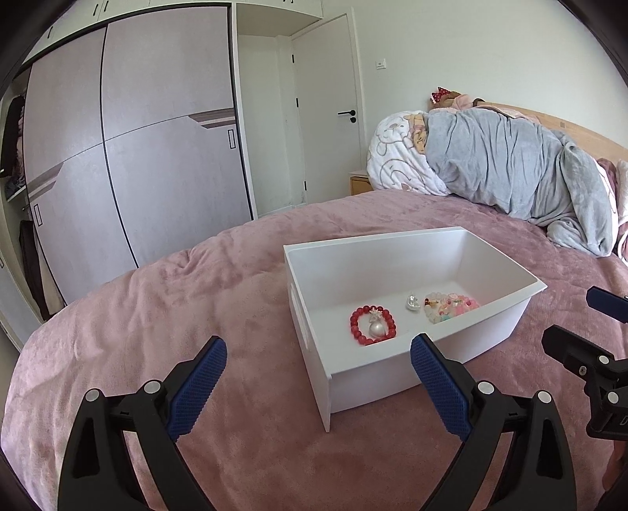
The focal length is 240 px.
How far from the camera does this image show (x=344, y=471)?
146mm

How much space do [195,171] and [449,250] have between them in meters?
1.536

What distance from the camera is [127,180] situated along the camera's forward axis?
1.046m

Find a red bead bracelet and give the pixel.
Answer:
(373, 325)

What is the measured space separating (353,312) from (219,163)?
5.003 ft

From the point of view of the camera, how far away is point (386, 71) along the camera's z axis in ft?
4.168

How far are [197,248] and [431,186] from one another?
33.48 inches

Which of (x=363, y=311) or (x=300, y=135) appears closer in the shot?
(x=363, y=311)

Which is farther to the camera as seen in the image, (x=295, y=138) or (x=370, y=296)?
(x=295, y=138)

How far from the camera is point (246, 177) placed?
5.231 ft

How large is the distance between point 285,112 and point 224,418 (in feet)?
8.634

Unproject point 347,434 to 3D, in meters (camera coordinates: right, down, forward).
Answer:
(0.028, 0.146, 0.179)

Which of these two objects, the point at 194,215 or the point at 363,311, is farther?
the point at 194,215

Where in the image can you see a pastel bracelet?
(451, 307)

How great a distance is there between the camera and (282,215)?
0.569 meters

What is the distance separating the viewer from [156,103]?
96.4 centimetres

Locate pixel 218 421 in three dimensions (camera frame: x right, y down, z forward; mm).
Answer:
(-96, 146, 188)

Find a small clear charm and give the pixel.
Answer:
(411, 303)

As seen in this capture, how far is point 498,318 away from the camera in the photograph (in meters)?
0.192

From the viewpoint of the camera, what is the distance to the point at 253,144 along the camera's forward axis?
2039mm
